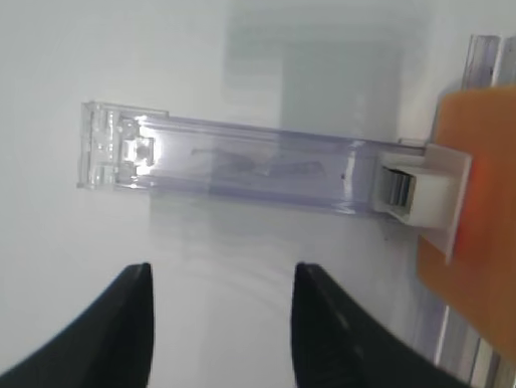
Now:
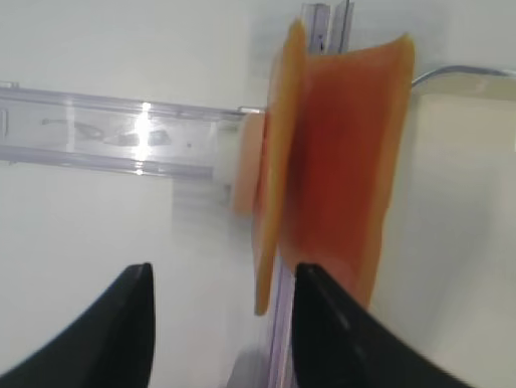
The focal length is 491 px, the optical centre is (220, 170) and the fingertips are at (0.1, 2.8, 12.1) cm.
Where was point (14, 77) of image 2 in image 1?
[163, 106]
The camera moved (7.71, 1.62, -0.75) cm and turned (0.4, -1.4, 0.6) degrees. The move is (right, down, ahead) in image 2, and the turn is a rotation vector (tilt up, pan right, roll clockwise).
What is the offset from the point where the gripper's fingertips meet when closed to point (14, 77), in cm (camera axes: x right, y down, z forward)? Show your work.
In image 1: (163, 106)
Lens distortion: small
Without the rotation = (163, 106) rotated by (-0.4, 1.4, -0.6) degrees = (175, 110)
Shift in x = 175 - 14 = 161 px
Pixels from centre = 175 - 220 = -45 px
Depth = (focal length × move right - pixels from centre × move ahead) / shift = (491 × 7.71 - (-45) × (-0.75)) / 161 = (3785.61 - 33.75) / 161 = 3751.86 / 161 = 23.3 cm
Right of the camera = (x - centre x) × depth / focal length = (14 - 220) × 23.3 / 491 = -9.8 cm
Down from the camera = (y - centre y) × depth / focal length = (77 - 170) × 23.3 / 491 = -4.4 cm
Offset = (right, down, depth) - fingertips = (-9.8, -4.4, 23.3) - (0.1, 2.8, 12.1) = (-9.9, -7.2, 11.2) cm
Between the fingers? no
